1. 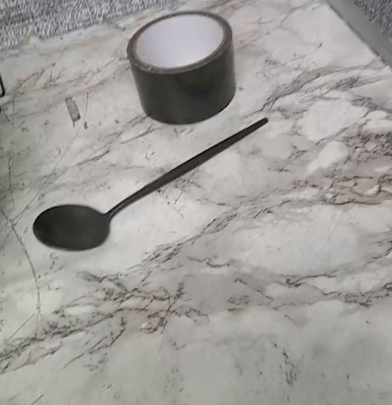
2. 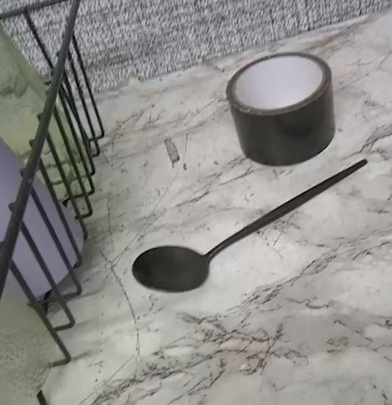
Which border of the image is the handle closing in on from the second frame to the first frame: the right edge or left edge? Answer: left edge
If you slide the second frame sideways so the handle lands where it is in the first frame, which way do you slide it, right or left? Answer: left
